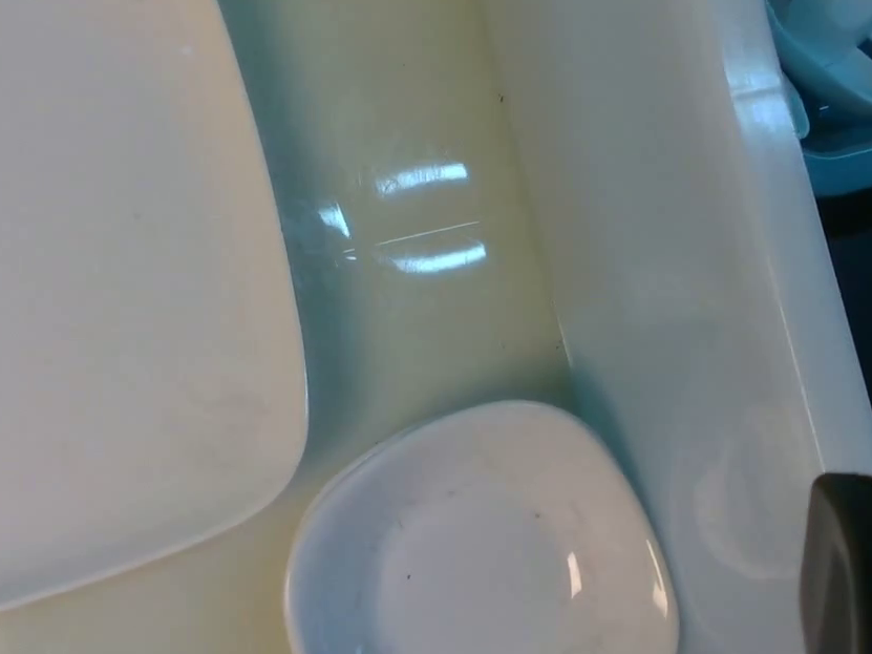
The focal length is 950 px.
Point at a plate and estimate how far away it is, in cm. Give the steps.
Pixel: (477, 552)
Edge pixels: (300, 530), (651, 530)
Size in the image = 651 - 300 = 351 px
True size ≈ 12.3 cm
Depth = focal length * true size / size in the image = 950 * 12.3 / 351 = 33.3 cm
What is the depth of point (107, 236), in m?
0.33
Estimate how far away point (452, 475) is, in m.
0.35
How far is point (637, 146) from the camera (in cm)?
27.9
